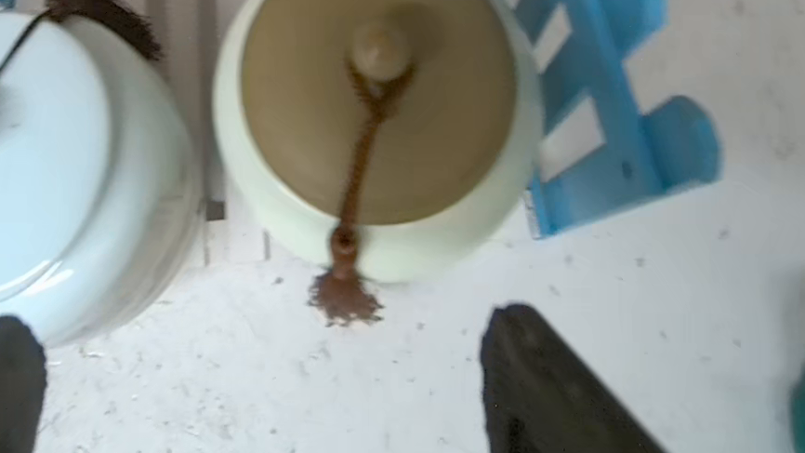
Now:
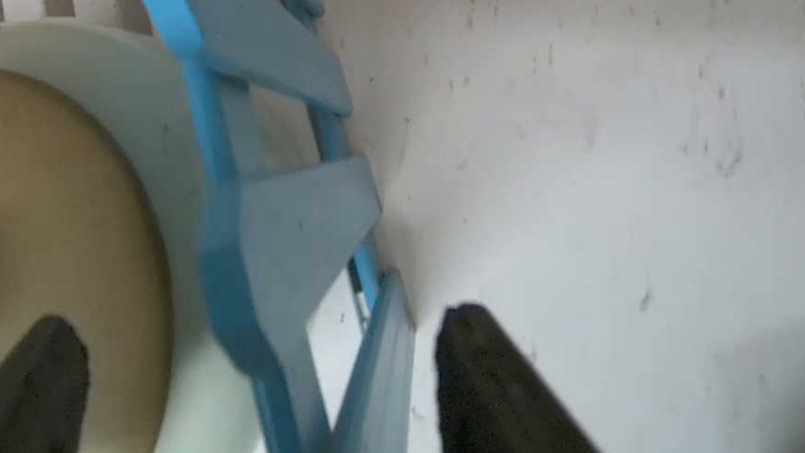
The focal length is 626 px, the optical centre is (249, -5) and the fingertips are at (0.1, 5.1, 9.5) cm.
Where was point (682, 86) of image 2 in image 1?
[753, 97]
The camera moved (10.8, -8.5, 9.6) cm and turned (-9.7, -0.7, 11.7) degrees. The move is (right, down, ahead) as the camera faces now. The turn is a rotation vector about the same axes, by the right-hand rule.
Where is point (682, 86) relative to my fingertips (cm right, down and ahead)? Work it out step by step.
Same point in image 1: (753, 97)
Lens distortion: small
With the camera's turn undone = (753, 97) rotated by (9.7, 0.7, -11.7) degrees = (766, -114)
Disparity in y = -114 - 86 = -200 px
Pixels from centre = -114 - (-5) = -109 px
Depth = (focal length × move down - pixels from centre × move ahead) / disparity = (626 × (-8.5) - (-109) × 9.6) / (-200) = (-5321 - (-1046.4)) / (-200) = -4274.6 / (-200) = 21.4 cm
Right of the camera ≈ 14.8 cm
Down from the camera ≈ 2.9 cm
From the fingertips = (right, down, depth) - fingertips = (14.8, 2.9, 21.4) - (0.1, 5.1, 9.5) = (14.7, -2.2, 11.9) cm
Between the fingers? no
